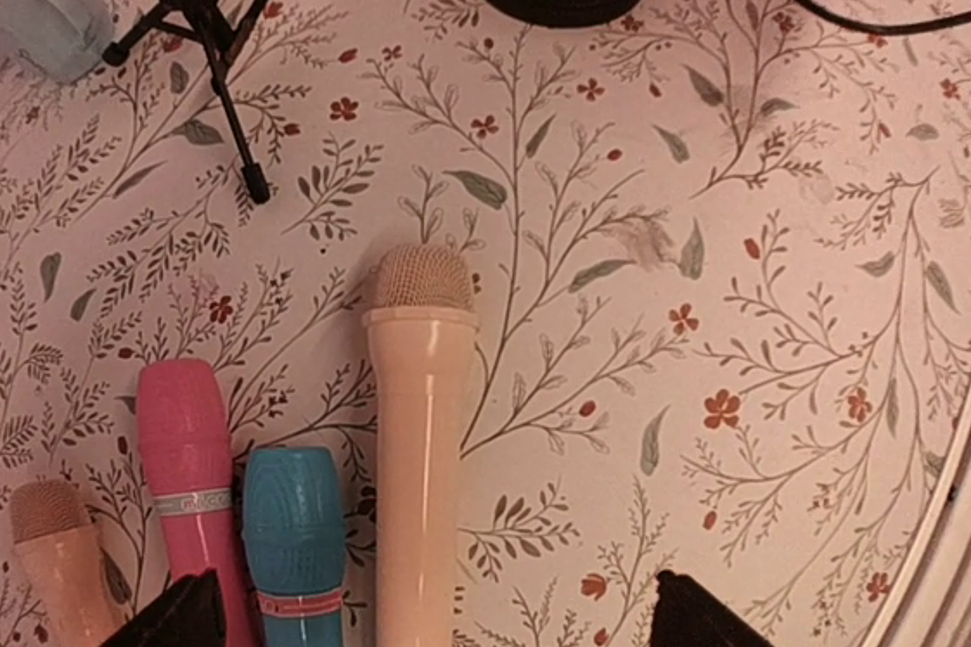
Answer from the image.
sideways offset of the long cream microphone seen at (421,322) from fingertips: Left by 0.2 inches
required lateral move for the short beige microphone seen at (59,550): Left
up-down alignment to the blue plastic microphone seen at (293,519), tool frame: Down by 3.2 inches
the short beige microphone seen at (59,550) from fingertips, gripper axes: Left by 7.1 inches, down by 4.5 inches, forward by 3.8 inches
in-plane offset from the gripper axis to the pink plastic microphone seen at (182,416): Left by 4.3 inches, down by 2.2 inches
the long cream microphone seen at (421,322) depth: 9.0 inches
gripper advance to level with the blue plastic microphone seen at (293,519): 4.0 inches
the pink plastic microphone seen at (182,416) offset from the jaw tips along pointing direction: 5.3 inches
